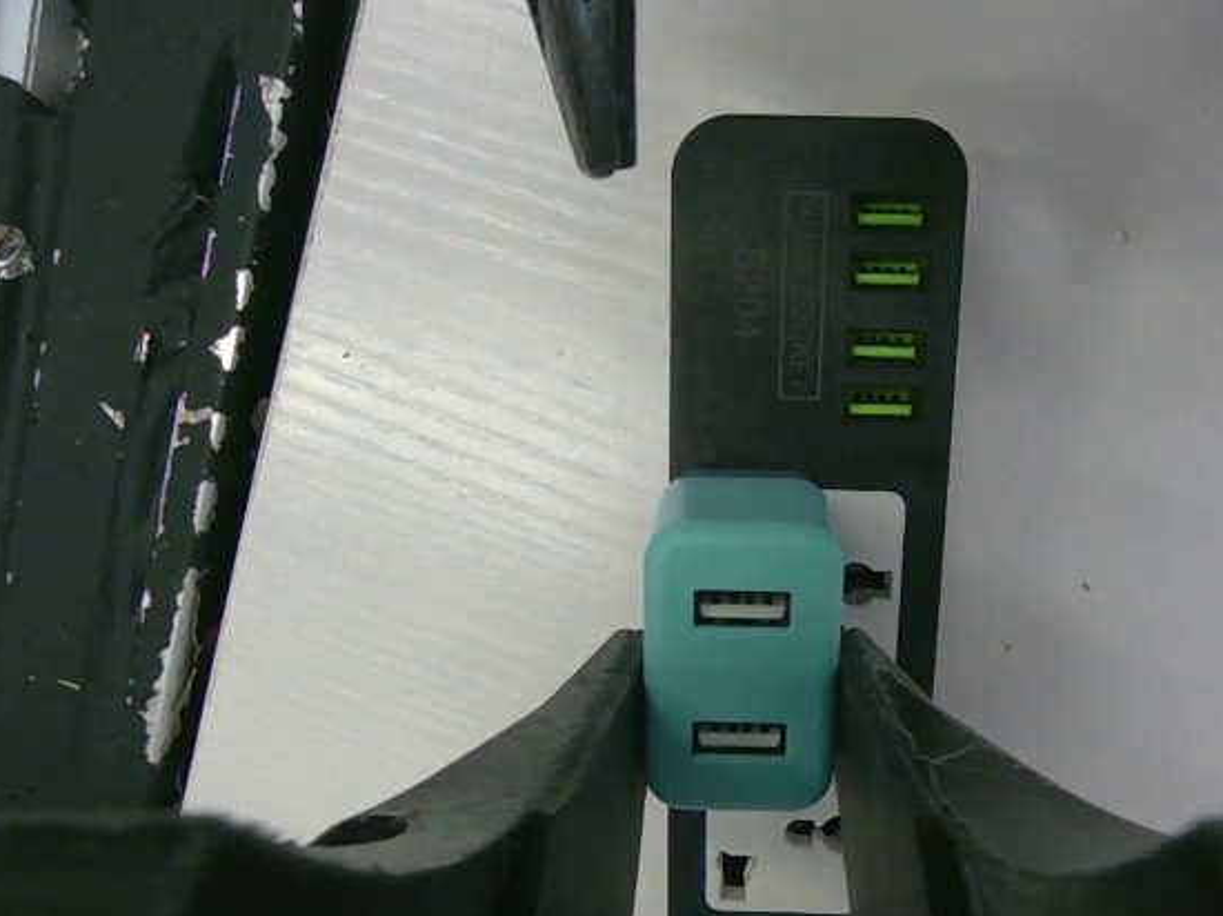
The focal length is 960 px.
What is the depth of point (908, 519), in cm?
16.8
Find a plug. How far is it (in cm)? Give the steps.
Location: (741, 550)
Edges: (645, 638), (838, 645)
Apparent span = √((838 − 645)² + (645 − 638)²) = 193 px
Real span ≈ 2.5 cm
Depth = focal length × real span / apparent span = 960 × 2.5 / 193 = 12.4 cm
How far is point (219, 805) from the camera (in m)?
0.217
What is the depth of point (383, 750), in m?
0.212
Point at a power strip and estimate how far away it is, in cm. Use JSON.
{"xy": [819, 201], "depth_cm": 15.6}
